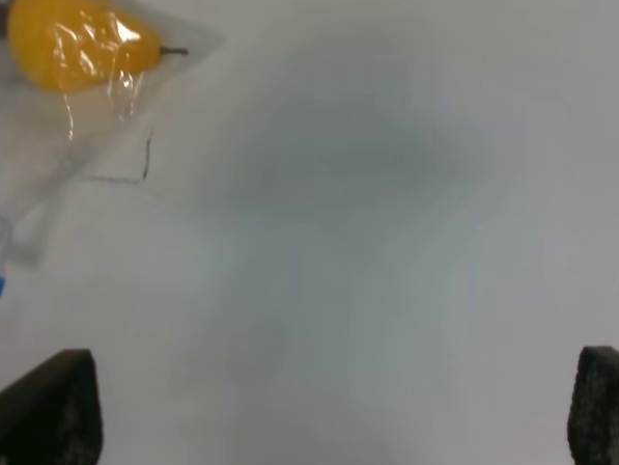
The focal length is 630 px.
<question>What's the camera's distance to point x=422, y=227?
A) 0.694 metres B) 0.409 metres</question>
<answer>B</answer>
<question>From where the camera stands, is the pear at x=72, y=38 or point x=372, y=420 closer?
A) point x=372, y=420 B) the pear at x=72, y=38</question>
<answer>A</answer>
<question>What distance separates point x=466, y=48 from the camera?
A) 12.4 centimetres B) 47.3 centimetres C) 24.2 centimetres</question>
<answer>B</answer>
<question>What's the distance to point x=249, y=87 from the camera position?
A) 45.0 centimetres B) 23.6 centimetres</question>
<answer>A</answer>
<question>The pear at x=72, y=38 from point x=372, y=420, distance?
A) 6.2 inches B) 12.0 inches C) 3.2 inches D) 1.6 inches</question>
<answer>B</answer>
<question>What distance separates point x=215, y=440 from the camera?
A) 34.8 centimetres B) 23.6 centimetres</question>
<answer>A</answer>
